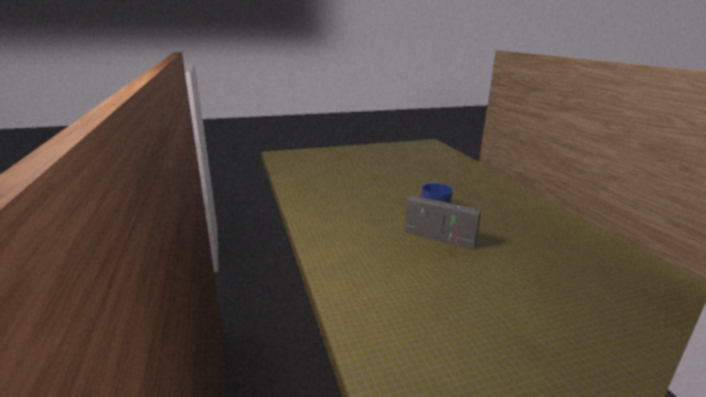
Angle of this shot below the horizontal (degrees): 23°
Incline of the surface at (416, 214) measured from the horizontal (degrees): 90°
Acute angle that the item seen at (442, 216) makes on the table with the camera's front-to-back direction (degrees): 62°
